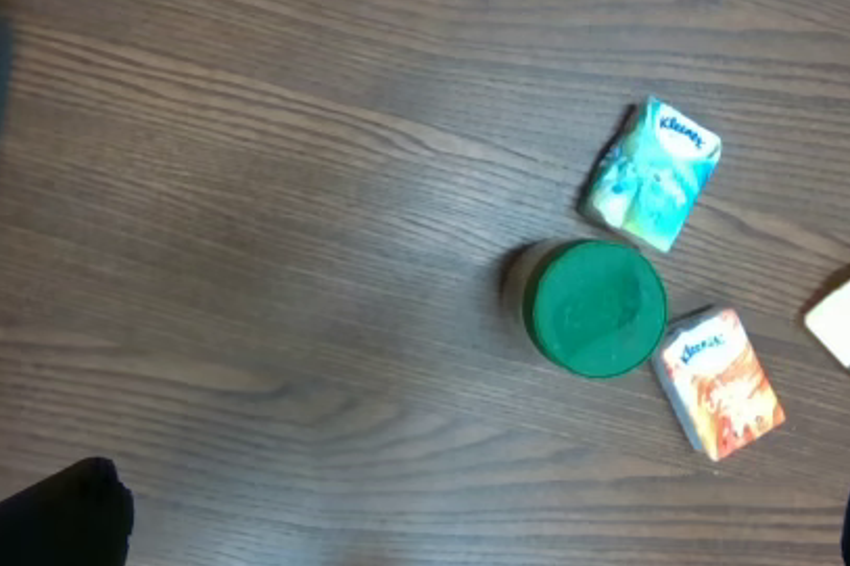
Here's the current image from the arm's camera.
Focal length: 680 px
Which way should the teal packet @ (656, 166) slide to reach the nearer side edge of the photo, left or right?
Right.
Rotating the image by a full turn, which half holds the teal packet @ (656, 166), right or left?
Right.
